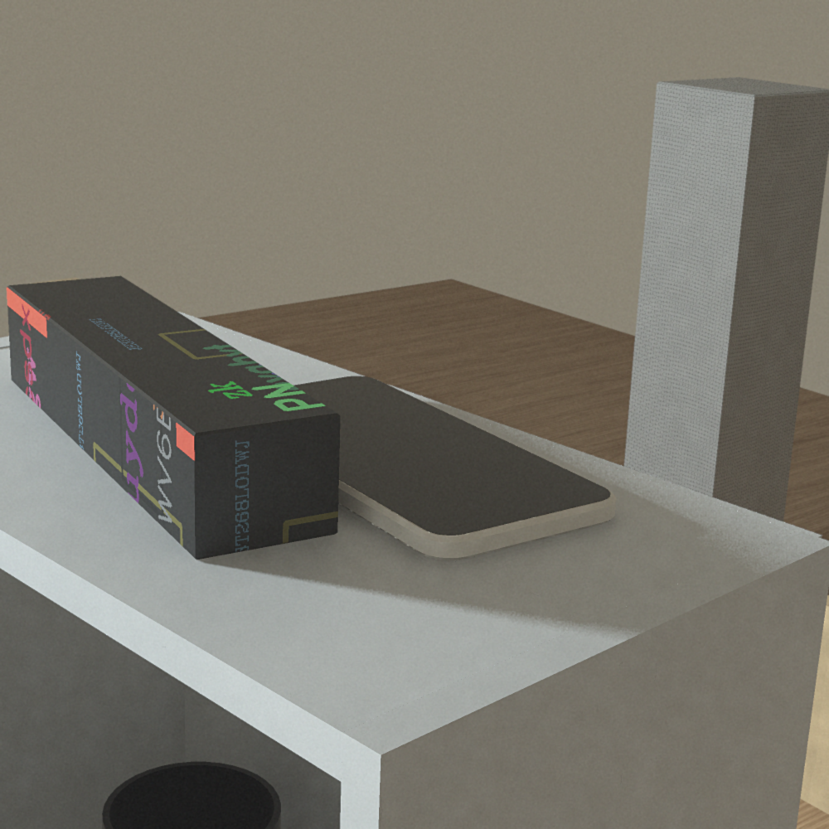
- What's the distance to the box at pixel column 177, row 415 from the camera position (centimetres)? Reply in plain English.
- Somewhere near 45.1 cm.
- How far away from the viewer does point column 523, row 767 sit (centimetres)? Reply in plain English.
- It's roughly 39.0 cm from the lens.
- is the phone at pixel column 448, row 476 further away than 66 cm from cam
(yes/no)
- no
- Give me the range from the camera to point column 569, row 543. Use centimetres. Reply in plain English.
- Around 47.2 cm.
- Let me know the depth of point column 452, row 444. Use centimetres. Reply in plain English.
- About 53.1 cm from the camera.
